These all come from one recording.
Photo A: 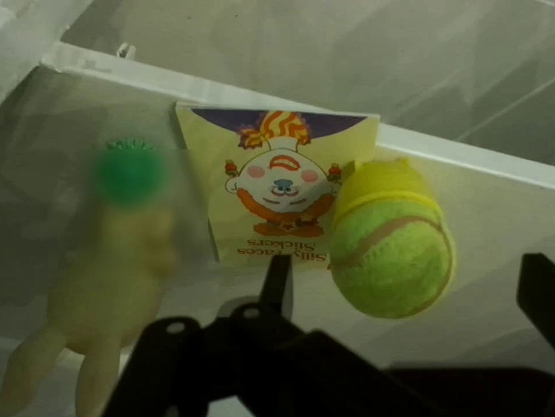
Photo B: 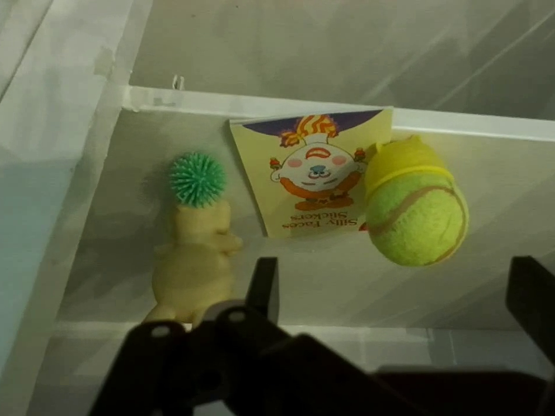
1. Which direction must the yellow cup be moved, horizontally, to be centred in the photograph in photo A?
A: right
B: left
B
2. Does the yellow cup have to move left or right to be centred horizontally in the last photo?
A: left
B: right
A
